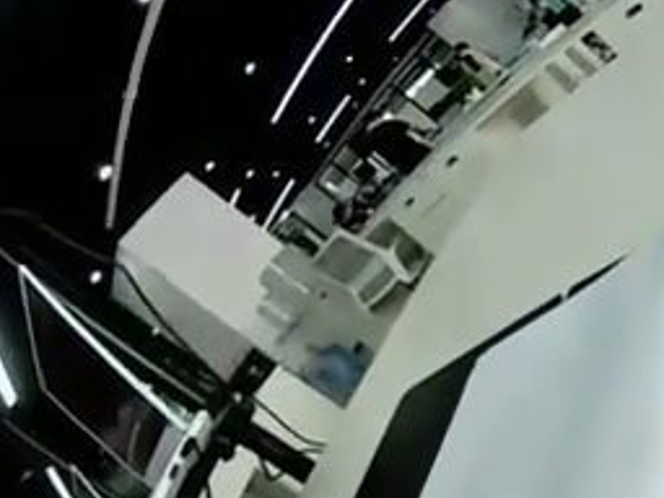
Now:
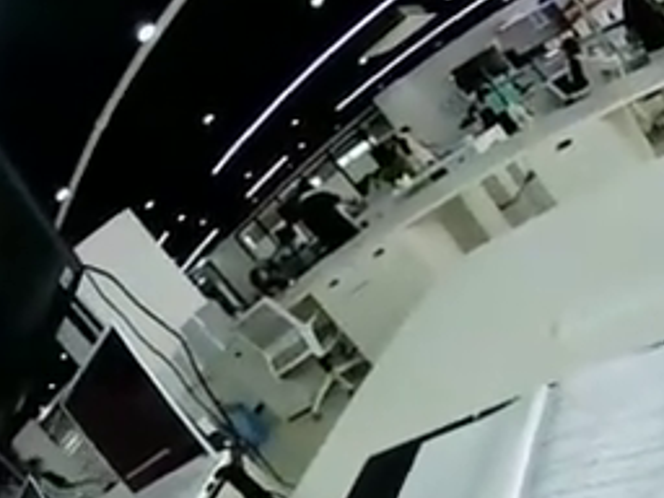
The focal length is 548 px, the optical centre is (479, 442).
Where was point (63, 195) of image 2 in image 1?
[107, 173]
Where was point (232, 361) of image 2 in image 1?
[318, 303]
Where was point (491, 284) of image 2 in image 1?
[573, 128]
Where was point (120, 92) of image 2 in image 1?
[140, 58]
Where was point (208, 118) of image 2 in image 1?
[250, 67]
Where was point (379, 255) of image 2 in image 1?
[453, 164]
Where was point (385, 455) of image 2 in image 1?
[428, 383]
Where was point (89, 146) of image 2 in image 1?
[124, 118]
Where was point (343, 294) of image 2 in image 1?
[420, 211]
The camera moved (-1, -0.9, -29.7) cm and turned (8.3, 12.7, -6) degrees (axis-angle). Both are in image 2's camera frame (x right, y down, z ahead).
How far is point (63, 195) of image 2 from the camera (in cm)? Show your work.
In image 1: (107, 173)
Lens distortion: too large to triangulate
Depth ≈ 283.5 cm
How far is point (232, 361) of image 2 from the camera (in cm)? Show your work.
In image 1: (318, 303)
Lens distortion: too large to triangulate
Depth ≈ 364.4 cm
